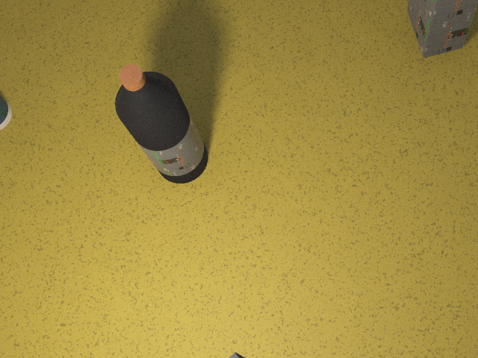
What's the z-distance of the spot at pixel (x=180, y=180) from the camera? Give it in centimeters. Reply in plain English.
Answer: 116.2 cm or so.
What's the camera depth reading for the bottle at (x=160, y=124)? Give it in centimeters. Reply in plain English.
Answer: 95.4 cm, roughly.
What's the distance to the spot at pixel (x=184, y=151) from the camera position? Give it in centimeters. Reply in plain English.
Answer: 106.4 cm, roughly.
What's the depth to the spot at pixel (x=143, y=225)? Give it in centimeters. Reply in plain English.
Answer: Its depth is about 116.3 cm.
